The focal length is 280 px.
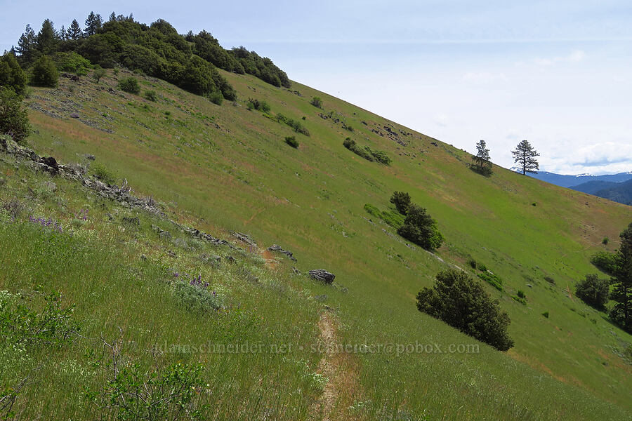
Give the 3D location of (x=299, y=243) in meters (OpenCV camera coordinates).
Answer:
(-1.33, 2.70, 22.80)

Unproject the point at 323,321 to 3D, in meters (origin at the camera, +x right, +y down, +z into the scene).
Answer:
(0.26, 3.90, 9.88)

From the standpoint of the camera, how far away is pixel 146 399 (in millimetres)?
3379

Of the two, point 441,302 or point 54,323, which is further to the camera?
point 441,302

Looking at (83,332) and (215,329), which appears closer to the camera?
(83,332)

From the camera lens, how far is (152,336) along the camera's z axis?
5.20 meters

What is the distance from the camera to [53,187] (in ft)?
36.3

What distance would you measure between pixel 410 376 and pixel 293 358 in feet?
11.2

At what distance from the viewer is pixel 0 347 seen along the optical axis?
3.51 m

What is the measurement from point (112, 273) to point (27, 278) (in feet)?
5.26

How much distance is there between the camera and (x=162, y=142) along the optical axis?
30422 millimetres

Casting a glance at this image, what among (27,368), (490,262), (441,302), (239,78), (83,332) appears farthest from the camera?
(239,78)

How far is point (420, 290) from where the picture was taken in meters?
22.8

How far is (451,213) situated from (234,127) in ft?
141

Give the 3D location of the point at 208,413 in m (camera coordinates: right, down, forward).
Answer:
(-1.45, 2.74, 3.80)

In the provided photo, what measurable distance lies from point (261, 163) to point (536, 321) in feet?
116

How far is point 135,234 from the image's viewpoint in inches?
420

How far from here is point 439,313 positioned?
1914 centimetres

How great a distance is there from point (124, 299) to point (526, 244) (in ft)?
212

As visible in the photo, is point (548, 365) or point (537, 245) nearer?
point (548, 365)

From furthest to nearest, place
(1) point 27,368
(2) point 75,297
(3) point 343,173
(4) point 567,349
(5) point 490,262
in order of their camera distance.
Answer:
(3) point 343,173, (5) point 490,262, (4) point 567,349, (2) point 75,297, (1) point 27,368

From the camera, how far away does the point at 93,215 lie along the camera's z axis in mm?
10758

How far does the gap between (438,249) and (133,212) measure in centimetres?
3649
